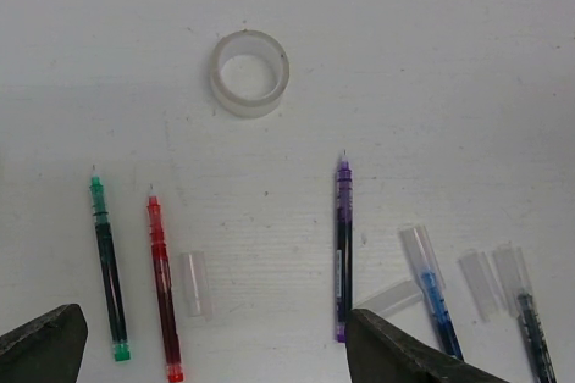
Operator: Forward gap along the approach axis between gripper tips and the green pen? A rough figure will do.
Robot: Approximately 10 cm.
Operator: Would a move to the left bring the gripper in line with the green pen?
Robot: Yes
